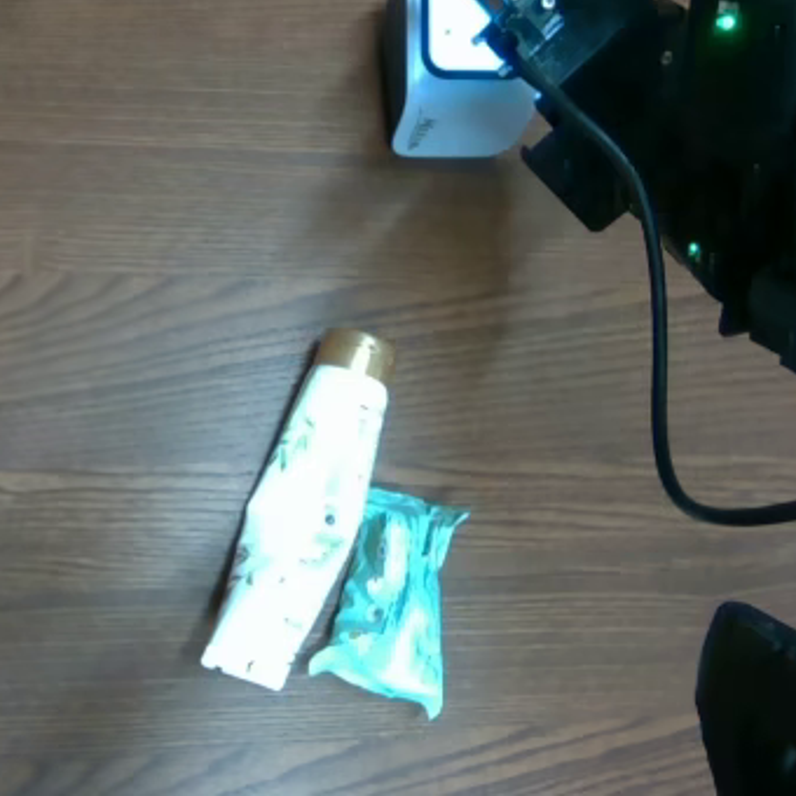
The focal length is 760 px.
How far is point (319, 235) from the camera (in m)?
0.508
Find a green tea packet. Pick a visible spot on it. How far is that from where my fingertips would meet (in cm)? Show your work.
Where the fingertips would meet: at (280, 645), depth ≈ 9.5 cm
Green tea packet: at (380, 654), depth ≈ 42.5 cm
Ahead = object depth - fingertip depth = 42.5 - 9.5 = 33.0 cm
Right of the fingertips ≈ 5.2 cm
Down from the fingertips ≈ 12.2 cm
Total distance = √(ahead² + right² + down²) = √(33.0² + 5.2² + 12.2²) = 35.6 cm
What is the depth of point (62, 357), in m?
0.466
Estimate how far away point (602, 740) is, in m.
0.470
